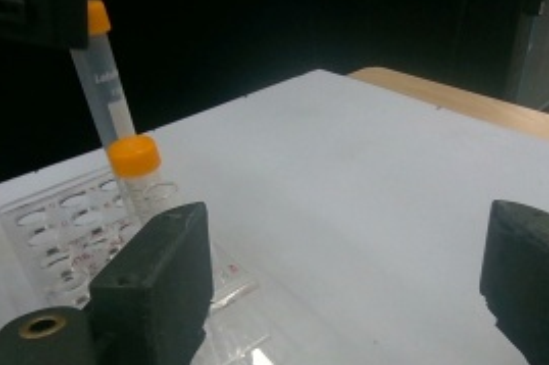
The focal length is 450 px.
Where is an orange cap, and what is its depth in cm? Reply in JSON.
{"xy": [133, 155], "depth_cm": 19.1}
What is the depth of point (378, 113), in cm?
48.9
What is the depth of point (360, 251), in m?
0.314
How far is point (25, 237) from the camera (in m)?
0.238
